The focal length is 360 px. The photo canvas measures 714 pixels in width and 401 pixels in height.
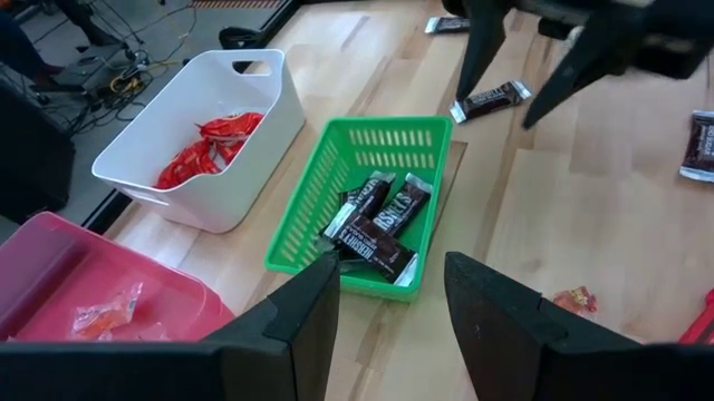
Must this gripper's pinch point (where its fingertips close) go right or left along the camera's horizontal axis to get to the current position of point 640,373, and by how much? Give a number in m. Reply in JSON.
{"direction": "right", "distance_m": 0.022}

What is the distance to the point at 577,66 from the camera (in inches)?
8.76

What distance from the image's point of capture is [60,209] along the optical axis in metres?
2.07

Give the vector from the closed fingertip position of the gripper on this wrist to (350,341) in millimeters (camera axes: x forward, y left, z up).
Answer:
(154, 17, -82)

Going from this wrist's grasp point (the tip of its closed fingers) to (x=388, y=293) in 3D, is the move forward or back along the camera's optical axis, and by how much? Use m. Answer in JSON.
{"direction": "forward", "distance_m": 0.126}

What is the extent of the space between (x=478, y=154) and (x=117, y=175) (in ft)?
1.17

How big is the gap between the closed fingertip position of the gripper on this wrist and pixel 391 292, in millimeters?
121

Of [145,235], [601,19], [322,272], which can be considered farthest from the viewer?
[145,235]

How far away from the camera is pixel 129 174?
0.38m

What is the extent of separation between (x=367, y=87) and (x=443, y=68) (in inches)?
3.60

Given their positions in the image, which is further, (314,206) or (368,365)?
(314,206)

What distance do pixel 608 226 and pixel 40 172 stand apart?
2657mm

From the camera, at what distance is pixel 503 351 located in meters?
0.07

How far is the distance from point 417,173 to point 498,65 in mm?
175

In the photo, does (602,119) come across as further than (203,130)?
No

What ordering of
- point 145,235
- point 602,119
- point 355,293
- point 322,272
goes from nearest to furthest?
point 322,272, point 355,293, point 602,119, point 145,235

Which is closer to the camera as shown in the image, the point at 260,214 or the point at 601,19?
the point at 601,19

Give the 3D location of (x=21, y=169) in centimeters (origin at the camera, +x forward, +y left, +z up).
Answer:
(190.0, 180.0, 18.0)

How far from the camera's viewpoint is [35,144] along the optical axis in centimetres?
210.0

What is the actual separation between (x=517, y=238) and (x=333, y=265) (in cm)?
22.1

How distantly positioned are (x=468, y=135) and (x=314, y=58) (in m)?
0.27

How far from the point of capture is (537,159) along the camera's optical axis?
312 mm

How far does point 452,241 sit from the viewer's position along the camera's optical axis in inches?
11.39

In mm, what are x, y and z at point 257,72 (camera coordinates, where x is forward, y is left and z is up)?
(445, 128, 162)

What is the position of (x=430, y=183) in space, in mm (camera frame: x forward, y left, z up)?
(320, -62, 18)

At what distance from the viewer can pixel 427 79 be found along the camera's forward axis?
16.40 inches

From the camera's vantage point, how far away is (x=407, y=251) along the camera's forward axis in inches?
10.92
